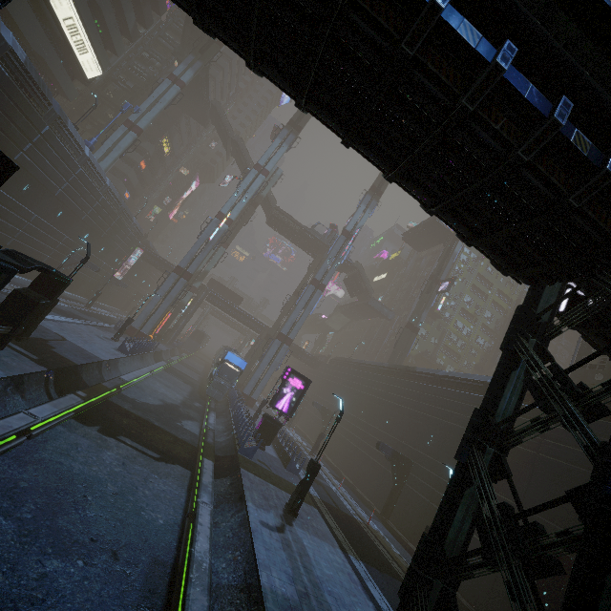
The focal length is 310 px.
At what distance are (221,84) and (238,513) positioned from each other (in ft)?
258

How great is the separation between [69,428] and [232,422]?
13756 millimetres

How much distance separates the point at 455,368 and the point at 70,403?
63425 mm

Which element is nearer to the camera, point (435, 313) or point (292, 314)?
point (292, 314)

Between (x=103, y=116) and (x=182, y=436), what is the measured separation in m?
54.9

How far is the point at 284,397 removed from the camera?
23.0m

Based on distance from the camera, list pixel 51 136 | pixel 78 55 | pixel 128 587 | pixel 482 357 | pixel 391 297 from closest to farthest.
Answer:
pixel 128 587 < pixel 51 136 < pixel 78 55 < pixel 482 357 < pixel 391 297

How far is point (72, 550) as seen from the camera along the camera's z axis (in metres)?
7.35

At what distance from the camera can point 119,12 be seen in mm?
37812

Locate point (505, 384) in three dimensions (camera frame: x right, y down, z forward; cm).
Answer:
(486, 192, 743)

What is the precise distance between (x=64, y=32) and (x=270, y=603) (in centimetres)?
5011

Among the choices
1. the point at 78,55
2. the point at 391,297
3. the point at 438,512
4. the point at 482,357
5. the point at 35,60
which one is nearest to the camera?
the point at 438,512

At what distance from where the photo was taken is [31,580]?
20.3 feet

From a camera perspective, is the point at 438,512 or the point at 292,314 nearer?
the point at 438,512

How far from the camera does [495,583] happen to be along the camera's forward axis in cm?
1656

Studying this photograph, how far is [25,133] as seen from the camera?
22453mm

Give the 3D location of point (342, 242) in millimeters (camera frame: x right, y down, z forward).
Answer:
(5388, -9166, 44781)

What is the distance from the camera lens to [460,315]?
64125 millimetres

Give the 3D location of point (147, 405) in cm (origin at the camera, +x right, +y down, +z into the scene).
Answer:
(-1059, 669, 2048)

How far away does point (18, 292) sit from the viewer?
12711 mm

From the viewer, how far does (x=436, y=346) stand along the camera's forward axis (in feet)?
199

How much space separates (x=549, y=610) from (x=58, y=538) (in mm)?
19805
